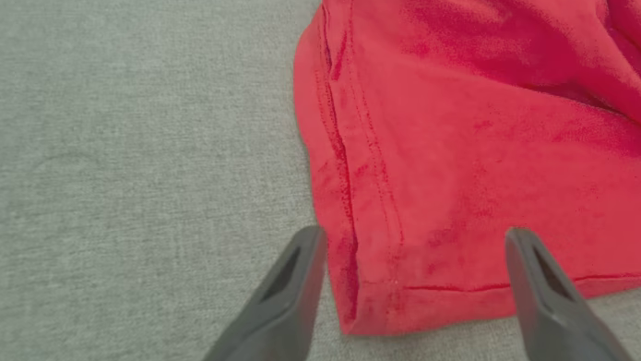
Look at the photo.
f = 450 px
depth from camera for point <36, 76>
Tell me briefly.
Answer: About 224 millimeters.
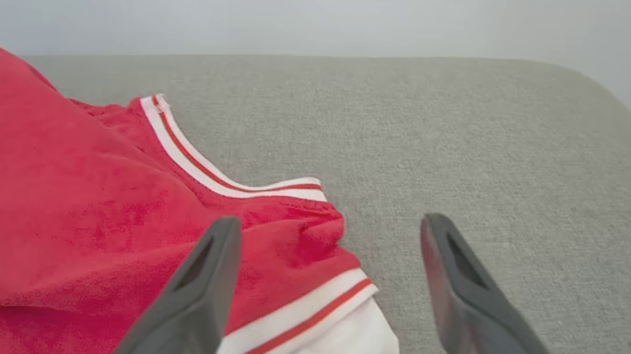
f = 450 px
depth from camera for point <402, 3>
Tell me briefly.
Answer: About 592 millimeters.
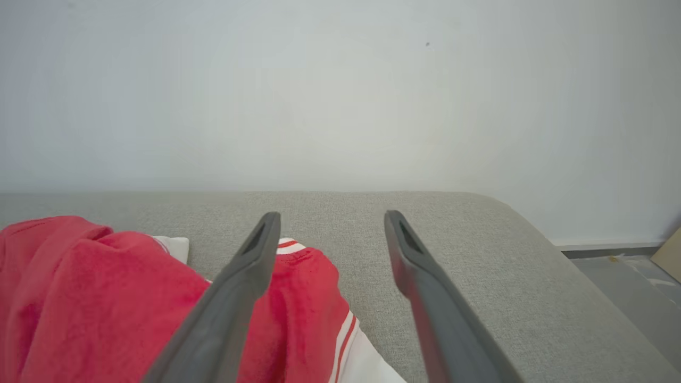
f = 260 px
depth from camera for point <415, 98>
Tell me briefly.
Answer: About 494 millimeters.
